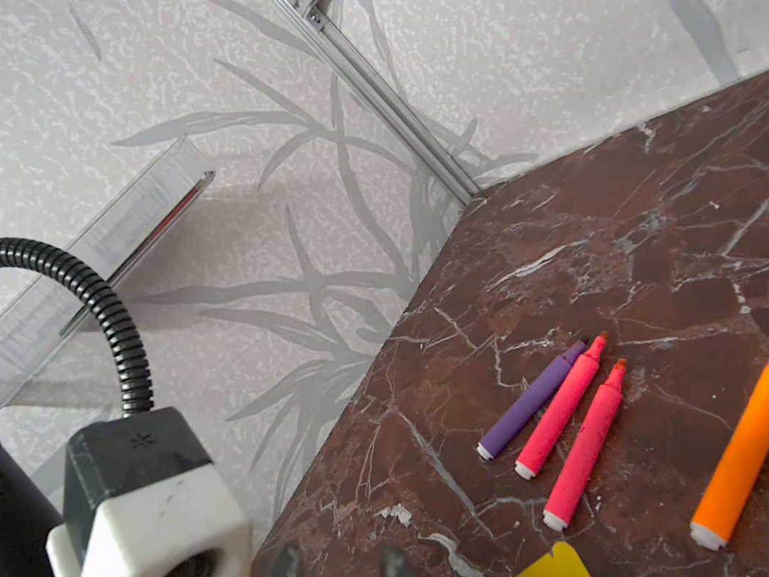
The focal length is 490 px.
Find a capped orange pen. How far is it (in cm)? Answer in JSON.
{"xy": [748, 445], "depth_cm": 25.1}
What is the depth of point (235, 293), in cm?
69.4
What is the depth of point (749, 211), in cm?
35.6
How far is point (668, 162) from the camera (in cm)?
46.5
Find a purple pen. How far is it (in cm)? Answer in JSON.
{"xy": [530, 403], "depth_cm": 39.2}
